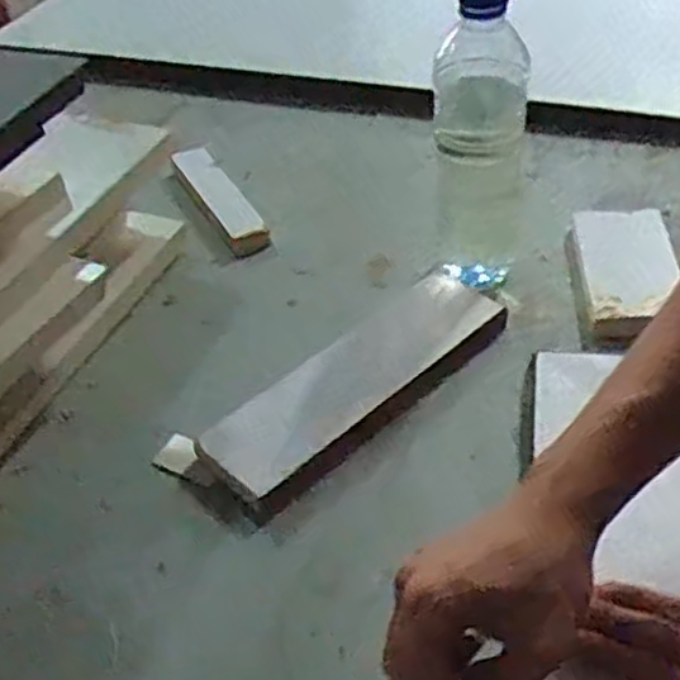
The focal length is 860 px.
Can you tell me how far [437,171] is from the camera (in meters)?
0.817

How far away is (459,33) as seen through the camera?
56.7cm

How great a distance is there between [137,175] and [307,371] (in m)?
0.232

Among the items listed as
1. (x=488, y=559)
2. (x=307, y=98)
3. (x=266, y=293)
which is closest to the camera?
(x=488, y=559)

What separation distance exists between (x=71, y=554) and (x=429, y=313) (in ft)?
0.969

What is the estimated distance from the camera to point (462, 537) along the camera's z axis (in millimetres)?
397

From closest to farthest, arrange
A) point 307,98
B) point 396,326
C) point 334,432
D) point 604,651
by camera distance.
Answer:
point 604,651 → point 334,432 → point 396,326 → point 307,98

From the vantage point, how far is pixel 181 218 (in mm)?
729

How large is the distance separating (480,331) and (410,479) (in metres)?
0.127

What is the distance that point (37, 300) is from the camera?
57.0 centimetres

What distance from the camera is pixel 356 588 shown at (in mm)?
492

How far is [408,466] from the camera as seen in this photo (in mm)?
553

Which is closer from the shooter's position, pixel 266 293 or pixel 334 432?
pixel 334 432

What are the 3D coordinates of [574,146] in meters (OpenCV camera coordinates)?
(0.220, -0.181, 0.813)

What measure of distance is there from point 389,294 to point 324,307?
0.052 m

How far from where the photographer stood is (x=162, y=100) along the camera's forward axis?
908mm

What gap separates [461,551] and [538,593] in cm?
3.8

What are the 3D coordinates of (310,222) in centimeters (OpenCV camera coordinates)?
(-2.6, -10.4, 76.8)

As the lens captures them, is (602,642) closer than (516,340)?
Yes

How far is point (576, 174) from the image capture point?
0.784m

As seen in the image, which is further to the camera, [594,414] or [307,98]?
[307,98]

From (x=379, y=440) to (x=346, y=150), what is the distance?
372mm

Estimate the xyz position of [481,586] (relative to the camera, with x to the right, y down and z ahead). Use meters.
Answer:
(0.062, 0.107, 0.365)
